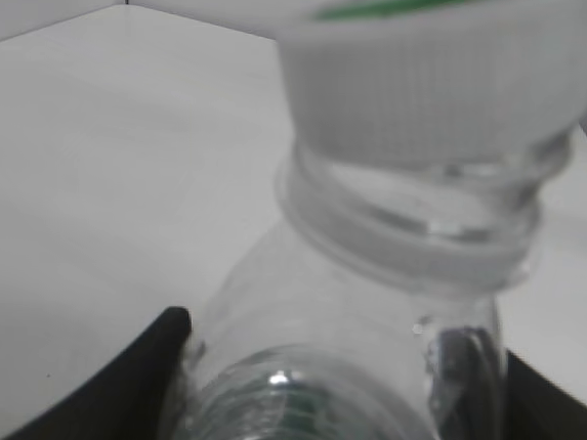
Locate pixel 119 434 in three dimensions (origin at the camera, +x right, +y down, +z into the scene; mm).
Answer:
(-26, 32, 78)

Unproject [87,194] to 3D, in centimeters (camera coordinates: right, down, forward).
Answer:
(-12.9, -1.6, 31.9)

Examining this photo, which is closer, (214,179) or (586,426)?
(586,426)

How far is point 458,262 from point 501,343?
7.2 cm

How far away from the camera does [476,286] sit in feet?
1.068

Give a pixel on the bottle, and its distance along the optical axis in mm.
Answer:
(382,309), 285 mm

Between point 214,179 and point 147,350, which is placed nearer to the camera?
point 147,350

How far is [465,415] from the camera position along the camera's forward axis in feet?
0.324

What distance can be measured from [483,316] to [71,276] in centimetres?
22.7

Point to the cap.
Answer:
(433, 73)

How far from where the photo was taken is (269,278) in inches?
11.26

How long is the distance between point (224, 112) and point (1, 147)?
178 mm

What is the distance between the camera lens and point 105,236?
29.0 centimetres

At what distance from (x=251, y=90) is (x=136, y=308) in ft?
1.003

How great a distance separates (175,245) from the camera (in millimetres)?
294

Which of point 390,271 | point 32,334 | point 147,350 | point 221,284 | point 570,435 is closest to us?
point 570,435

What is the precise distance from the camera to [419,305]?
0.969 feet

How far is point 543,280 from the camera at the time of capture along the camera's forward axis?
0.329 m

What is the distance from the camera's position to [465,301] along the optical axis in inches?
12.15
